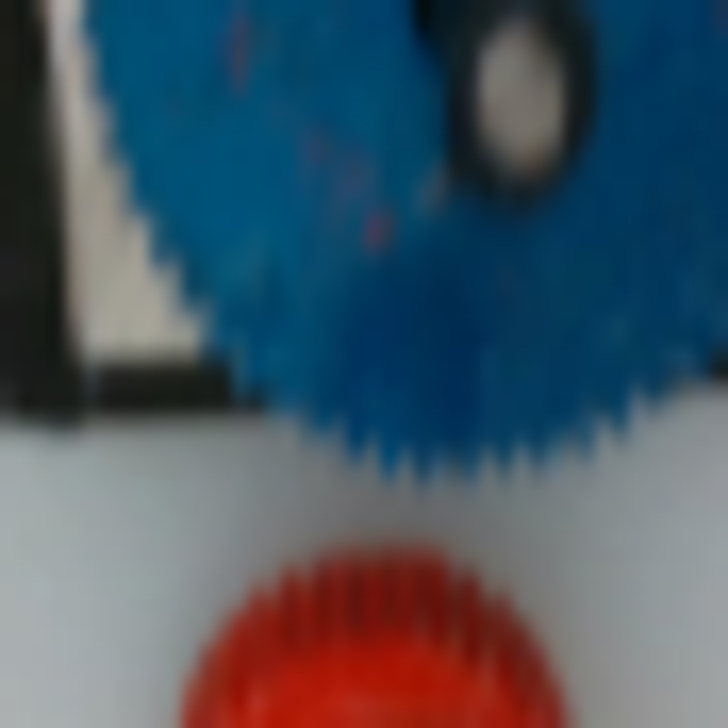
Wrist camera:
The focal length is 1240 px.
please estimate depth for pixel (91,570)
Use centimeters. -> Approximately 34.9 centimetres
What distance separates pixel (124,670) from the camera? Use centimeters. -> Approximately 35.3 centimetres
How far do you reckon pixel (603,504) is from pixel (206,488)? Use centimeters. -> Approximately 11.0 centimetres
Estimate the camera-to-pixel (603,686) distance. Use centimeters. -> Approximately 34.5 centimetres
